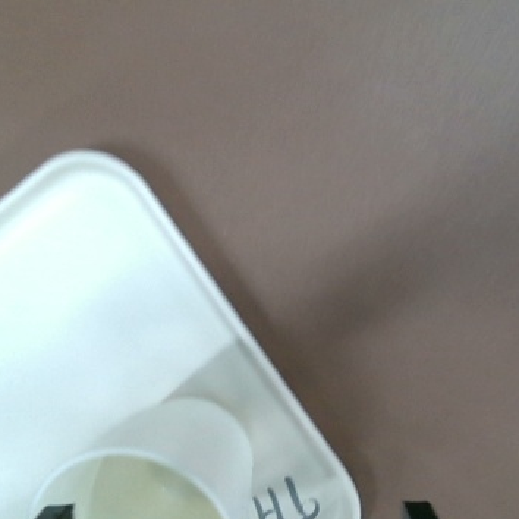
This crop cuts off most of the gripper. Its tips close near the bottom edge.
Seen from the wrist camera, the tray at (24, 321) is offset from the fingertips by 11 centimeters to the left.
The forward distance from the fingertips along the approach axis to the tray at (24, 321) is 11 centimeters.
